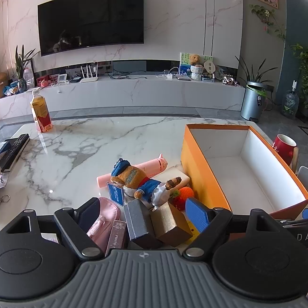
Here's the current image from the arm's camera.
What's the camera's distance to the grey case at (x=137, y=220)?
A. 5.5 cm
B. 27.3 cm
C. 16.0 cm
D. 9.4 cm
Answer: B
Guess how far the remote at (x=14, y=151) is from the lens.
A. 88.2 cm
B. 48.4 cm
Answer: B
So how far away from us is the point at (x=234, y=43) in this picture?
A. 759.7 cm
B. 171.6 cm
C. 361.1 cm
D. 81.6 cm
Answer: B
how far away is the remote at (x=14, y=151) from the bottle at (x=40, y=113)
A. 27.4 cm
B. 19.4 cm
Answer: B
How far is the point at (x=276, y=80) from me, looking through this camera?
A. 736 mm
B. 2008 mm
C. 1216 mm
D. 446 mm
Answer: B
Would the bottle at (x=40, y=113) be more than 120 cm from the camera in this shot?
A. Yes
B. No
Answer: B
